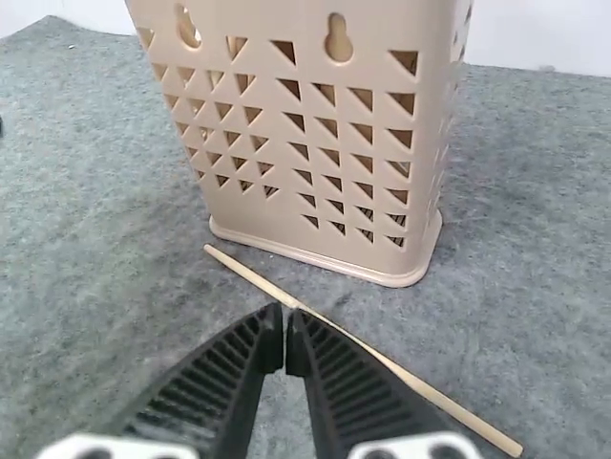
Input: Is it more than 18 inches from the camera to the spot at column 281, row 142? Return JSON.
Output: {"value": false}
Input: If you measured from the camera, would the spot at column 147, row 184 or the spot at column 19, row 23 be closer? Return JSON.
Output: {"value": "spot at column 147, row 184"}
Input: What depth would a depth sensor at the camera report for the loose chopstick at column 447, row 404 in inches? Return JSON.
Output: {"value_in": 7.3}
